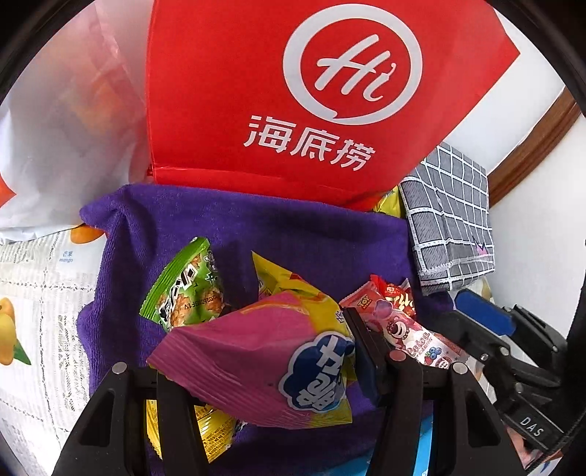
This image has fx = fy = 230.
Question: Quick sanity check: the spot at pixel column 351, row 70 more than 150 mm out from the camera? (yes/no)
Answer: no

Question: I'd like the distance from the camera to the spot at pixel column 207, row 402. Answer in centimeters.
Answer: 6.3 cm

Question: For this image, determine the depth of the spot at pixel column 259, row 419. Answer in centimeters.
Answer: 7.3 cm

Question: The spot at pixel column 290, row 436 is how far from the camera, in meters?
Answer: 0.127 m

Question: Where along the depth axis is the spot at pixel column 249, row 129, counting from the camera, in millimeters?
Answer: 125 mm

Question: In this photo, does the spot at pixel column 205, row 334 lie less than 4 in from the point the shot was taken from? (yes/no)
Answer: yes

